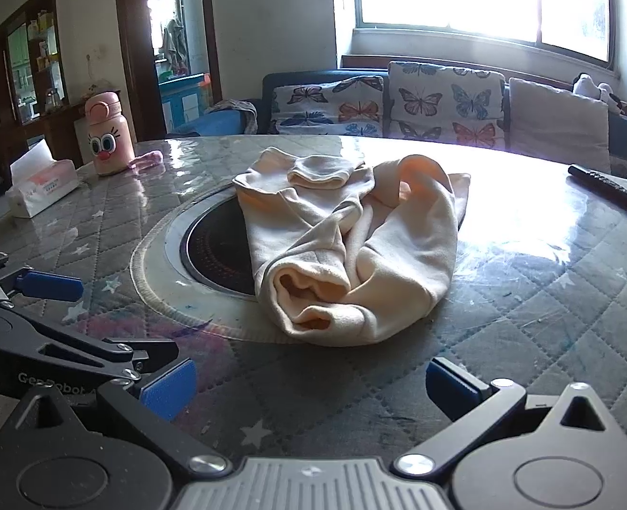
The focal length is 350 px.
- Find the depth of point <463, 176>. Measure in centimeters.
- 38.5 centimeters
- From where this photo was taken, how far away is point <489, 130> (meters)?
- 1.525 meters
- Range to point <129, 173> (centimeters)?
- 55.1 centimeters
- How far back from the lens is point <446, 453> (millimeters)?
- 57 millimeters
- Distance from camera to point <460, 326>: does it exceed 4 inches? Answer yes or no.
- Yes
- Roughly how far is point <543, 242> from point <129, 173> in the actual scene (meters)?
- 0.619 meters
